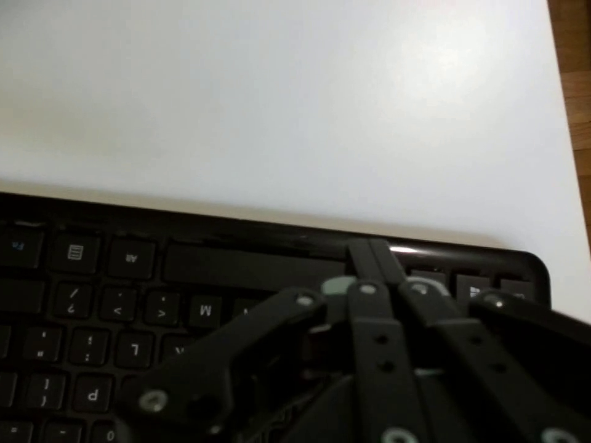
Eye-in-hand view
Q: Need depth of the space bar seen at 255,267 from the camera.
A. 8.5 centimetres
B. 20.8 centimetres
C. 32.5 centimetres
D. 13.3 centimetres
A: B
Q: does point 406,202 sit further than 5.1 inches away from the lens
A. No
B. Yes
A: B
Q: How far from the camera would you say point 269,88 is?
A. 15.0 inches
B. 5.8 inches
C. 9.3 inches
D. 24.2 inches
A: C
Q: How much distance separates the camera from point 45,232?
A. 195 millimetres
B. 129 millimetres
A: A
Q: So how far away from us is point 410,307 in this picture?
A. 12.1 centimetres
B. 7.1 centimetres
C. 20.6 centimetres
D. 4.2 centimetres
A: A
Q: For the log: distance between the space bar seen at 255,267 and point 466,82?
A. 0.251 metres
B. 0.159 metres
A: B
